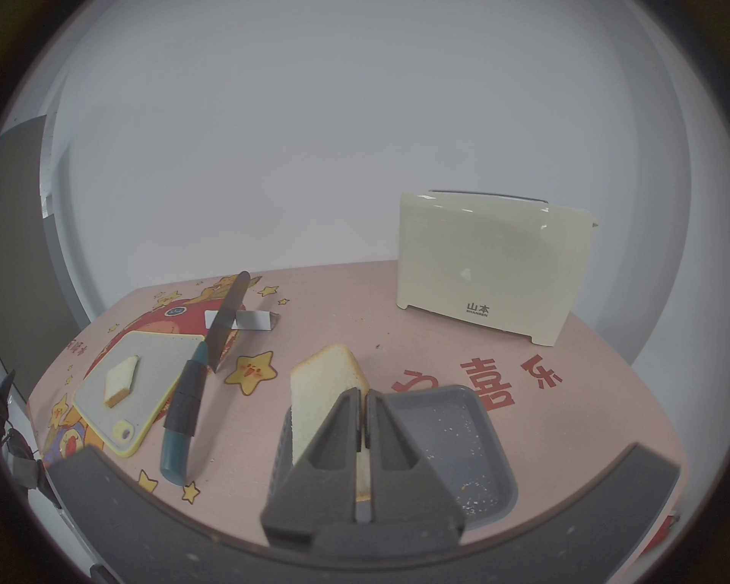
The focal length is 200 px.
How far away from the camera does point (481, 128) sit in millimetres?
317

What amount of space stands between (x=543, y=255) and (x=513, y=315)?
76 millimetres

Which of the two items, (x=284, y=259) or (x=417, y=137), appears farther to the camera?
(x=284, y=259)

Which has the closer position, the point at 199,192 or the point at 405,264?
the point at 405,264

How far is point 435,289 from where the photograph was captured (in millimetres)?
236

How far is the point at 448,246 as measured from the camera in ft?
0.676

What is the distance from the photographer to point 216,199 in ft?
1.160

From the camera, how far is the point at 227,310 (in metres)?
0.211

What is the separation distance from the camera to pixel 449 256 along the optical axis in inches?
8.30

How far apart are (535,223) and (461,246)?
0.081m

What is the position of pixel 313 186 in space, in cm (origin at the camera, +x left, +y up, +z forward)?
(10.5, 21.7, 37.1)

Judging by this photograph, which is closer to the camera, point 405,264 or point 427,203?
point 427,203

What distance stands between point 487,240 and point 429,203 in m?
0.072

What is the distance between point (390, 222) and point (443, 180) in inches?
6.01

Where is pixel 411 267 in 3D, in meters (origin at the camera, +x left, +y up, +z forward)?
(-0.059, 0.031, 0.243)

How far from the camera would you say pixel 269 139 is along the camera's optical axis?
30.6 cm

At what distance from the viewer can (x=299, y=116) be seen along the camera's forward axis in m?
0.290

